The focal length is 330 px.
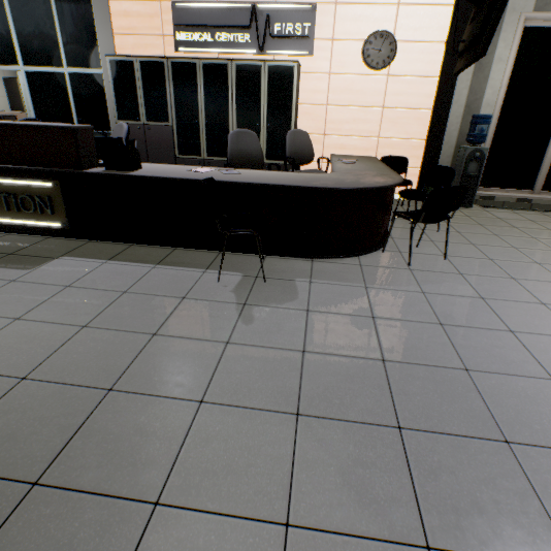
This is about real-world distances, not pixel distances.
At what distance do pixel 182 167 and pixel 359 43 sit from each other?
13.0 feet

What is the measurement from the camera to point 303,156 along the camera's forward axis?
5406 millimetres

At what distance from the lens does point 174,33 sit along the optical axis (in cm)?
571

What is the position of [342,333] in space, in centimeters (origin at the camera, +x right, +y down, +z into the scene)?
(47, 41, 232)

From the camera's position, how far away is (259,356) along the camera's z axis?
207cm

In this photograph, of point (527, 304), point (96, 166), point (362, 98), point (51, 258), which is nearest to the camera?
point (527, 304)

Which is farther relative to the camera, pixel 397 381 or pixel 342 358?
pixel 342 358

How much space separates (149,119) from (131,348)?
5.21 m

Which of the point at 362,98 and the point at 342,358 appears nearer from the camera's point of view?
the point at 342,358

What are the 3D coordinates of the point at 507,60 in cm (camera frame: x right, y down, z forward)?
(381, -354, 524)

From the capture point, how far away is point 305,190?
318cm

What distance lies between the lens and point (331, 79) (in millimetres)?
5715

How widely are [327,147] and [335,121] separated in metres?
0.47

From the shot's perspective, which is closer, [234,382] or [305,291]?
[234,382]

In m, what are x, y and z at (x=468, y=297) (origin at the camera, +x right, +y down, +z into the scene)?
(1.69, 0.19, 2.86)

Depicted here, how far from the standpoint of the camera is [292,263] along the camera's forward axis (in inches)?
133

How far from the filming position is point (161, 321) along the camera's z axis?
2384 mm

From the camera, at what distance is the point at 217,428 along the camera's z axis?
160 centimetres

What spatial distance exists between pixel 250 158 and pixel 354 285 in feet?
7.98

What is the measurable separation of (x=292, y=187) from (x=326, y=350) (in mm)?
1660

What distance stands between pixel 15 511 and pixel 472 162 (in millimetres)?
6760

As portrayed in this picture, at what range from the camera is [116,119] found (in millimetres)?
5993

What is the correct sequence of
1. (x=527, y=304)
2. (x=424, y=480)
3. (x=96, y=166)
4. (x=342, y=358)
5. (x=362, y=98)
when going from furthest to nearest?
1. (x=362, y=98)
2. (x=96, y=166)
3. (x=527, y=304)
4. (x=342, y=358)
5. (x=424, y=480)
